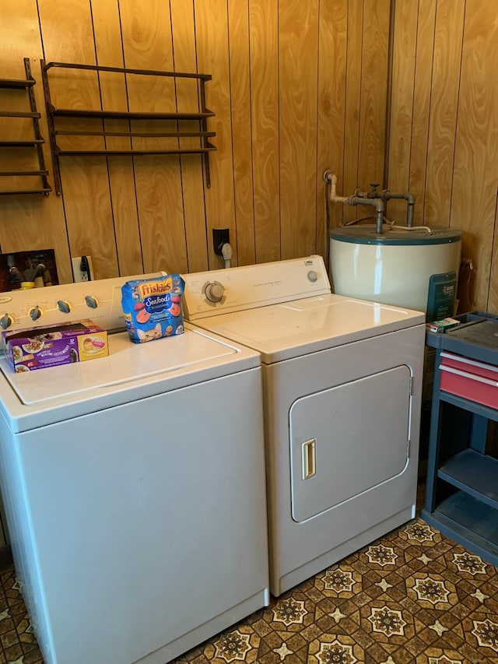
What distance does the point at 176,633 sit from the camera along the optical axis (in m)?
1.49

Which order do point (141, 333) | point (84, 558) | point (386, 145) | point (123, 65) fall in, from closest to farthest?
point (84, 558), point (141, 333), point (123, 65), point (386, 145)

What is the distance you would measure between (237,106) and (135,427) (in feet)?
5.01

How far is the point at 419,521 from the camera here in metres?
2.12

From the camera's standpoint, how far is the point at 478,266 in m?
2.30

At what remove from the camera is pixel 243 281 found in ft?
6.68

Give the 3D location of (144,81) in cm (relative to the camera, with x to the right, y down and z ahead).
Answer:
(-40, -95, 195)

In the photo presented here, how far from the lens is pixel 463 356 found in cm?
184

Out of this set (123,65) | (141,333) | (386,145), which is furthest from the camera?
(386,145)

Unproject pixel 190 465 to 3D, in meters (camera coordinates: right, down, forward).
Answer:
(-0.16, 0.36, 1.40)

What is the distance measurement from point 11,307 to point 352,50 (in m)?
1.98

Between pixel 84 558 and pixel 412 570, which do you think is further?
pixel 412 570

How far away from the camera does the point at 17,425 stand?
1.12 meters

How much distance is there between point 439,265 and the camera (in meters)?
2.05

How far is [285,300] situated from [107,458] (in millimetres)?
1093

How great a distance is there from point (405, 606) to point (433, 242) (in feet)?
4.29

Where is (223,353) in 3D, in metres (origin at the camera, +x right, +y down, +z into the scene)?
(-0.07, 0.06, 1.50)

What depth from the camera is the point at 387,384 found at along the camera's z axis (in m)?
1.84

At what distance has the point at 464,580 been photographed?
1.80 metres

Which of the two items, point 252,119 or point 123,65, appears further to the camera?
point 252,119

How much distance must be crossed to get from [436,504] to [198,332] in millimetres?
1256

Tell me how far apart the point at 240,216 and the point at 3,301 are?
1.11 m

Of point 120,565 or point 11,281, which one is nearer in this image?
point 120,565
